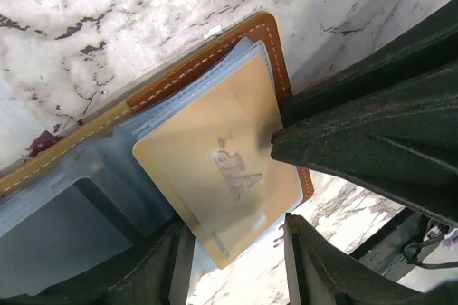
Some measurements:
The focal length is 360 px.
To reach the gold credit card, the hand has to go left.
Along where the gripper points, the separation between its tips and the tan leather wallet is 3.6cm.
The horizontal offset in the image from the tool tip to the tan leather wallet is 0.8cm to the right.
